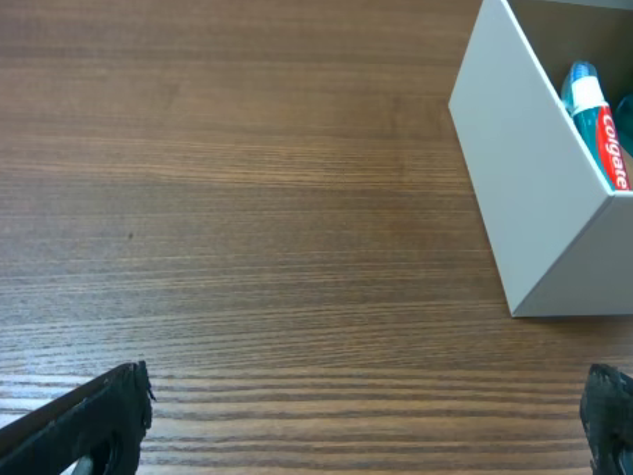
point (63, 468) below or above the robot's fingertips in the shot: Below.
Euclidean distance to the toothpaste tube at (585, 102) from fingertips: 0.25 m.
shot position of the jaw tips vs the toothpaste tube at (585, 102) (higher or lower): Lower.
